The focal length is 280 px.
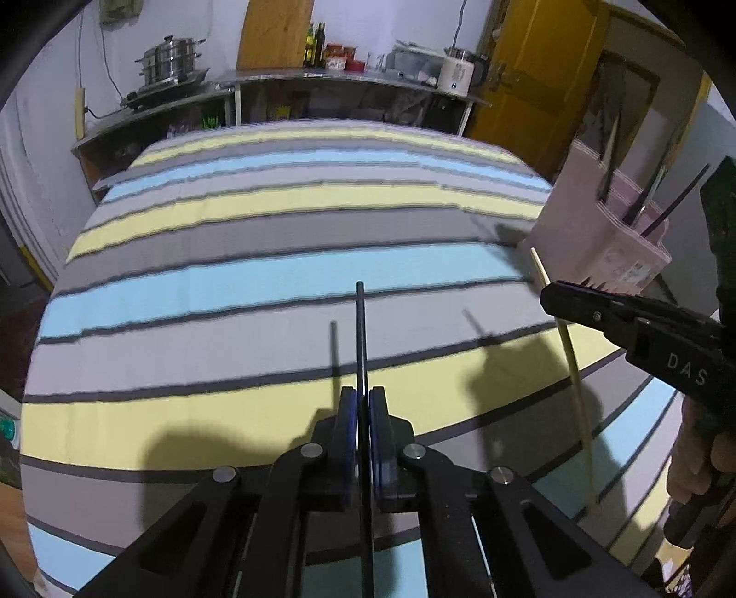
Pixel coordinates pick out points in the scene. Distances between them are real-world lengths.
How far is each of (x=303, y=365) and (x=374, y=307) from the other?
0.064 m

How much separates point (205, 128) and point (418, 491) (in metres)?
1.235

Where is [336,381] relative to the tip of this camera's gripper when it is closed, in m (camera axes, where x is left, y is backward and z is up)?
(0.016, -0.032, 0.000)

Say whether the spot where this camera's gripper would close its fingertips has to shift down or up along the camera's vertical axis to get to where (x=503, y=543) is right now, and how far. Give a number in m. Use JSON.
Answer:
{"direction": "down", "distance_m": 0.017}

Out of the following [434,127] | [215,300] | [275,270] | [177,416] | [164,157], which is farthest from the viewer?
[434,127]

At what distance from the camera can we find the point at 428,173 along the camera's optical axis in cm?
32.9

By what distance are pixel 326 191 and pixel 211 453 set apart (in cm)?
25.4

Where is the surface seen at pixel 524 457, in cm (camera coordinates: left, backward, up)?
(-10.5, -14.7, -8.9)

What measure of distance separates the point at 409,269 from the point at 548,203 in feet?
0.549

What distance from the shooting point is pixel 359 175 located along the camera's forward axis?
0.970 ft

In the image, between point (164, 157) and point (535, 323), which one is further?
point (164, 157)

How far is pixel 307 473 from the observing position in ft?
0.237

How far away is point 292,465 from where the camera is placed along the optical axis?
7.1 cm

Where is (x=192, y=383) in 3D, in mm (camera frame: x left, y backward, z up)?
(103, -144, -37)

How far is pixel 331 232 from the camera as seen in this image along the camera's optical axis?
0.232 metres

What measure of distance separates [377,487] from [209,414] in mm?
116

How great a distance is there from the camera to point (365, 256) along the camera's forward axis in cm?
22.1

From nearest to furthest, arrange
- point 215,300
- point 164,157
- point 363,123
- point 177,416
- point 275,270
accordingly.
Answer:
1. point 177,416
2. point 215,300
3. point 275,270
4. point 164,157
5. point 363,123

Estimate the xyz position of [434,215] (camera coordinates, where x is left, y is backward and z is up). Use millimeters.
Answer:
(-71, -268, 107)

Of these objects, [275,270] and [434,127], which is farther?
[434,127]

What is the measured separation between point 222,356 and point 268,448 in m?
0.063

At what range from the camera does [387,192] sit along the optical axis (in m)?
0.280

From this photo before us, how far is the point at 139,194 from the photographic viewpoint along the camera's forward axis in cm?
23.7

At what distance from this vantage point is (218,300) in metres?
0.179

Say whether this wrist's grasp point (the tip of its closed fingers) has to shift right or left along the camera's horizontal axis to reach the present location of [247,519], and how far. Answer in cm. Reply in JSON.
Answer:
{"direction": "left", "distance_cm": 3.3}

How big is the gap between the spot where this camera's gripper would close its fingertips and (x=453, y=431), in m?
0.066

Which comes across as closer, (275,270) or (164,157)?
(275,270)
